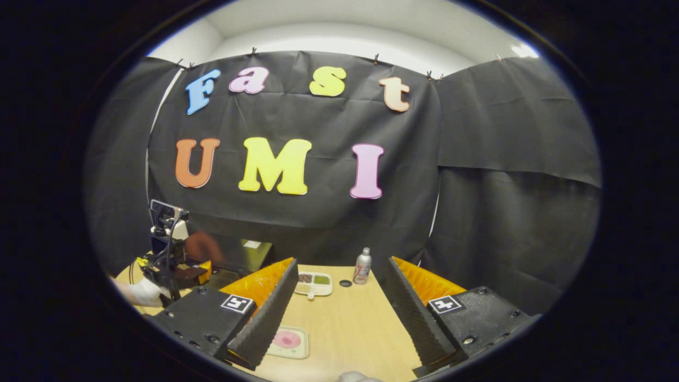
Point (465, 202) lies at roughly 67.5 centimetres from the camera.
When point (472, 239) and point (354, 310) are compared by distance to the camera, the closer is point (354, 310).
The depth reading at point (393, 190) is 86.7 centimetres.
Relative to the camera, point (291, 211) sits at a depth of 80.8 centimetres.
